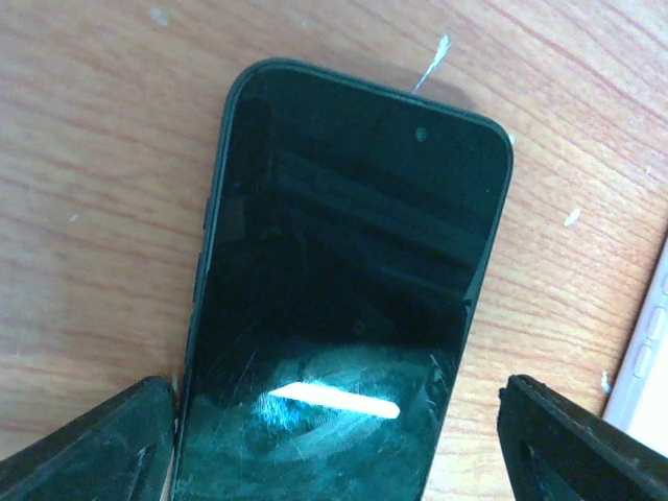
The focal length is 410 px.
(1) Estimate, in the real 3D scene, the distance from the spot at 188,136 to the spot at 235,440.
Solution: 7.2 cm
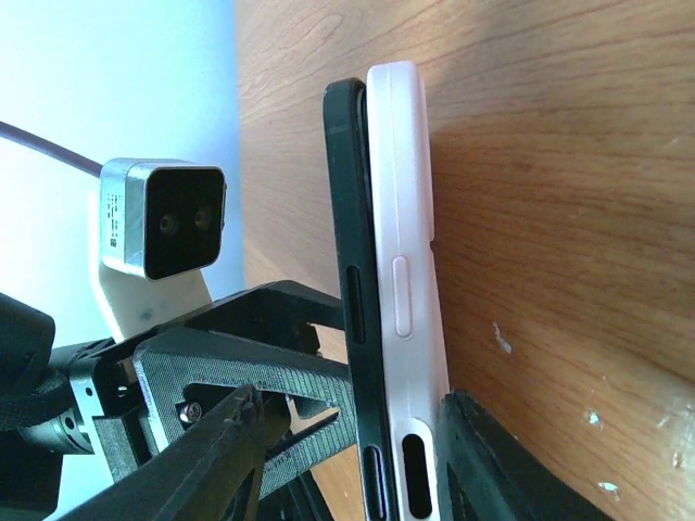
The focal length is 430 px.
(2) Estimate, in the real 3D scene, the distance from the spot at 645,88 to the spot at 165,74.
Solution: 57.5 cm
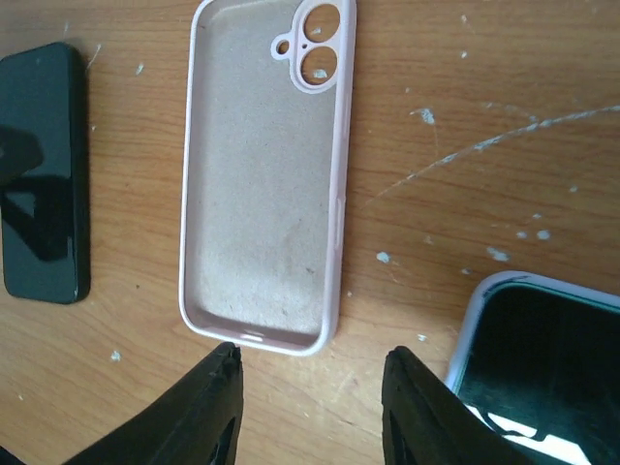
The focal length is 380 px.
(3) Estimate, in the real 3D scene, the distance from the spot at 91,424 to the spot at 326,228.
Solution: 18.6 cm
